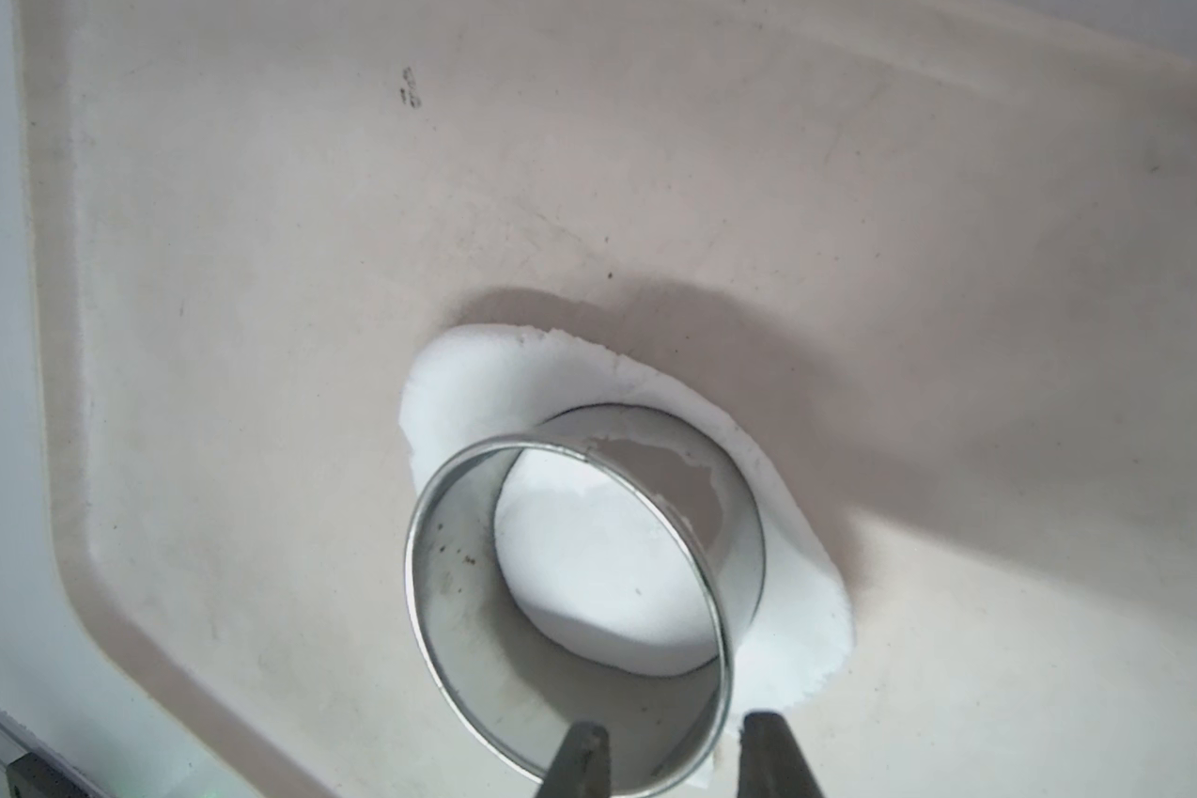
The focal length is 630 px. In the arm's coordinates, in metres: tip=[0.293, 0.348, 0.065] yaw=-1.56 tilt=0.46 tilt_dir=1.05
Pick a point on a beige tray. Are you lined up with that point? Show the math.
Beige tray: pixel (1080, 303)
Where the gripper would land: (702, 620)
Offset right in the image ≈ 0.055 m
Offset up in the image ≈ 0.057 m
Image right, in the arm's axes = (cos(yaw), sin(yaw)) = (cos(-1.56), sin(-1.56)) = (0.011, -1.000)
Image up, in the arm's axes = (-sin(yaw), cos(yaw)) = (1.000, 0.011)
Move = offset right · image right + offset up · image up = 0.055 · (0.011, -1.000) + 0.057 · (1.000, 0.011) = (0.058, -0.054) m
Target = tip + move = (0.293, 0.348) + (0.058, -0.054) = (0.351, 0.294) m
Distance to move = √(0.058² + (-0.054)²) = 0.079 m
Lined up (within 0.02 m)? 0.079 ≥ 0.02, so no
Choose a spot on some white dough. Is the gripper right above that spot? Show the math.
White dough: pixel (604, 585)
Where the gripper would land: (702, 620)
Offset right in the image ≈ -0.026 m
Offset up in the image ≈ -0.007 m, after correcting for the viewing angle (in raw pixels, the point is above the landing spot)
Image right, in the arm's axes = (cos(yaw), sin(yaw)) = (cos(-1.56), sin(-1.56)) = (0.011, -1.000)
Image up, in the arm's axes = (-sin(yaw), cos(yaw)) = (1.000, 0.011)
Move = offset right · image right + offset up · image up = -0.026 · (0.011, -1.000) + (-0.007) · (1.000, 0.011) = (-0.007, 0.026) m
Target = tip + move = (0.293, 0.348) + (-0.007, 0.026) = (0.286, 0.374) m
Distance to move = √((-0.007)² + 0.026²) = 0.027 m
Lined up (within 0.02 m)? 0.027 ≥ 0.02, so no
